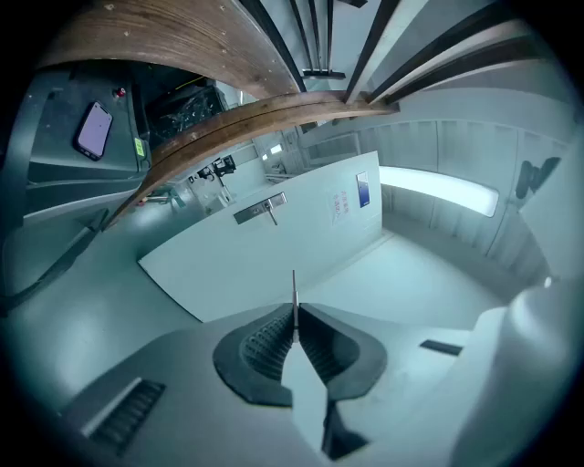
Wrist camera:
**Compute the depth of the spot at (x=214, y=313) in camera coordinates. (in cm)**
102.3 cm

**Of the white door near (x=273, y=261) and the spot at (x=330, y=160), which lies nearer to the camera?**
the white door near (x=273, y=261)

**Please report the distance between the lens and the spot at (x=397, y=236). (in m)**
1.292 m

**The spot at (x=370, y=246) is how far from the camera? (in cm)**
131.8 cm

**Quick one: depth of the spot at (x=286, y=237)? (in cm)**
97.6 cm

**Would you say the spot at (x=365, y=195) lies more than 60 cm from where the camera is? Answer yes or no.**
yes

